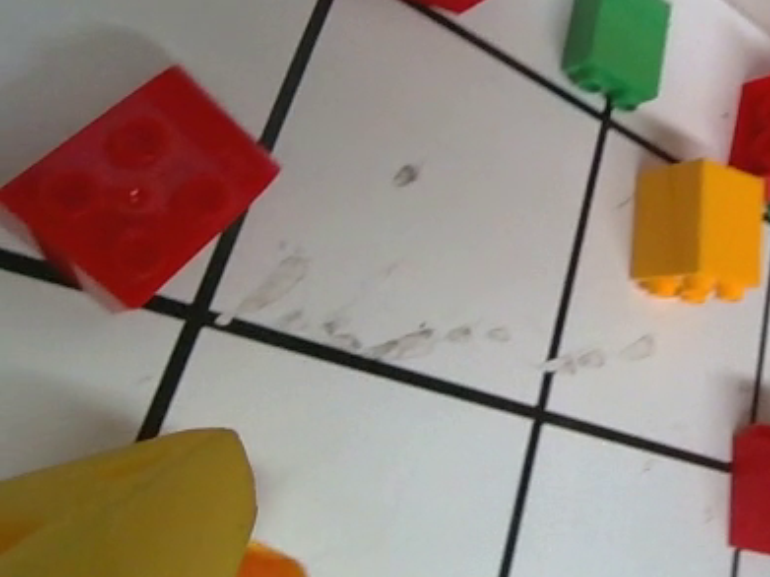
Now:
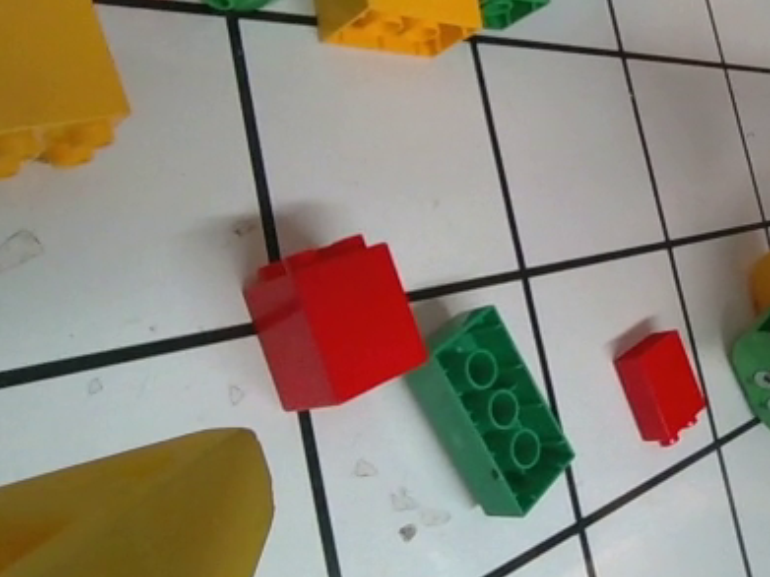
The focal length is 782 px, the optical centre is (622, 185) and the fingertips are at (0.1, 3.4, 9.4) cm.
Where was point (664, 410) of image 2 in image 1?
out of view
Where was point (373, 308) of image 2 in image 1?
out of view
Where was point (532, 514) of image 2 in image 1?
out of view
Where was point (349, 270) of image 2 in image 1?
out of view
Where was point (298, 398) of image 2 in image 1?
[746, 539]
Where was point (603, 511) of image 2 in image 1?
out of view
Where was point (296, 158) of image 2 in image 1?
out of view
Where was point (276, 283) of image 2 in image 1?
[767, 442]
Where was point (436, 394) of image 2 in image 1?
out of view
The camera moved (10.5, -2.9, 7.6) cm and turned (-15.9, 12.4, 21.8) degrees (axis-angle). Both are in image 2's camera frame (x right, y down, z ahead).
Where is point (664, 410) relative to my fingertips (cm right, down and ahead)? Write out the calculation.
Same point in image 1: out of view, so can't triangulate
Depth by eye ≈ 33.4 cm
Right of the camera = (x − centre x) × depth ÷ focal length = (664 − 622) × 33.4 ÷ 782 = 1.8 cm
Down from the camera = (y − centre y) × depth ÷ focal length = (410 − 185) × 33.4 ÷ 782 = 9.6 cm
Offset = (right, down, depth) − fingertips = (1.8, 9.6, 33.4) − (0.1, 3.4, 9.4) = (1.7, 6.2, 24.0) cm
Would closing now pinch that exact spot? no
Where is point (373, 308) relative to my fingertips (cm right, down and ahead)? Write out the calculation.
Same point in image 1: out of view, so can't triangulate
Depth by eye ≈ 22.4 cm
Right of the camera = (x − centre x) × depth ÷ focal length = (373 − 622) × 22.4 ÷ 782 = -7.1 cm
Down from the camera = (y − centre y) × depth ÷ focal length = (308 − 185) × 22.4 ÷ 782 = 3.5 cm
Offset = (right, down, depth) − fingertips = (-7.1, 3.5, 22.4) − (0.1, 3.4, 9.4) = (-7.2, 0.1, 13.0) cm
Would closing now pinch that exact spot? no
